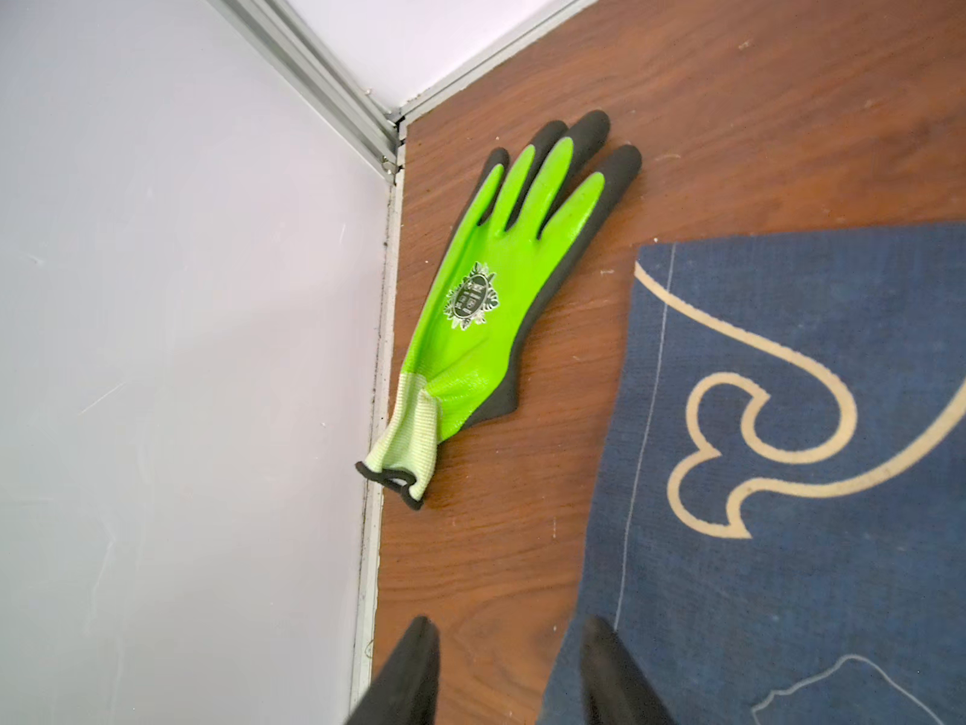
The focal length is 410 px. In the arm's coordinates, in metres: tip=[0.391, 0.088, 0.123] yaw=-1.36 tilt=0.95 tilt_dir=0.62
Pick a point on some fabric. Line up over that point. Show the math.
Fabric: at (838, 572)
Where the gripper would land: (618, 577)
Offset right in the picture ~ 0.079 m
Offset up in the picture ~ 0.003 m
Picture right, in the arm's axes = (cos(yaw), sin(yaw)) = (cos(-1.36), sin(-1.36)) = (0.209, -0.978)
Picture up, in the arm's axes = (-sin(yaw), cos(yaw)) = (0.978, 0.209)
Move = offset right * picture right + offset up * picture up = 0.079 * (0.209, -0.978) + 0.003 * (0.978, 0.209) = (0.019, -0.077) m
Target = tip + move = (0.391, 0.088) + (0.019, -0.077) = (0.410, 0.011) m
Distance to move = sqrt(0.019**2 + (-0.077)**2) = 0.079 m
Lined up to begin with (within 0.02 m)? 0.079 >= 0.02, so no
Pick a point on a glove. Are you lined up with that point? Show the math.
Glove: at (520, 240)
Where the gripper would land: (618, 577)
Offset right in the picture ~ -0.032 m
Offset up in the picture ~ 0.167 m
Picture right, in the arm's axes = (cos(yaw), sin(yaw)) = (cos(-1.36), sin(-1.36)) = (0.209, -0.978)
Picture up, in the arm's axes = (-sin(yaw), cos(yaw)) = (0.978, 0.209)
Move = offset right * picture right + offset up * picture up = -0.032 * (0.209, -0.978) + 0.167 * (0.978, 0.209) = (0.157, 0.066) m
Target = tip + move = (0.391, 0.088) + (0.157, 0.066) = (0.548, 0.154) m
Distance to move = sqrt(0.157**2 + 0.066**2) = 0.170 m
Lined up (within 0.02 m)? 0.170 >= 0.02, so no
